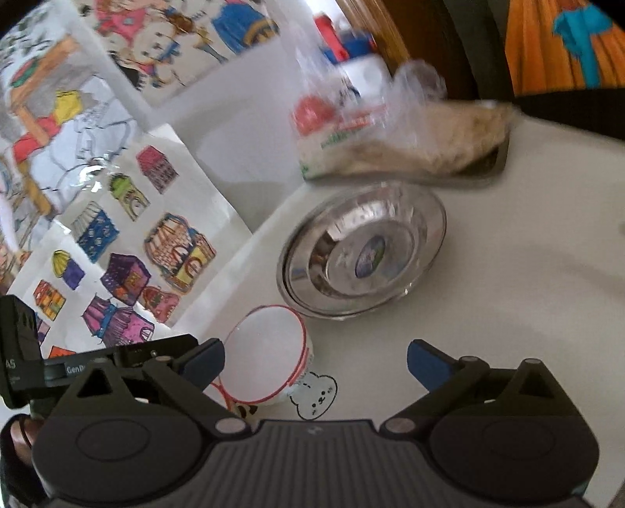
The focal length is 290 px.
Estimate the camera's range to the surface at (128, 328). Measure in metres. 0.341 metres
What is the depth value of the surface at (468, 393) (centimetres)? 6.5 centimetres
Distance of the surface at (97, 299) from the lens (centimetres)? 30.3 centimetres
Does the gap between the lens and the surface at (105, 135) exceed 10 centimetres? yes
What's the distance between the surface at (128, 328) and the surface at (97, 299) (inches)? 2.5 inches
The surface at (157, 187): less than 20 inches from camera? yes
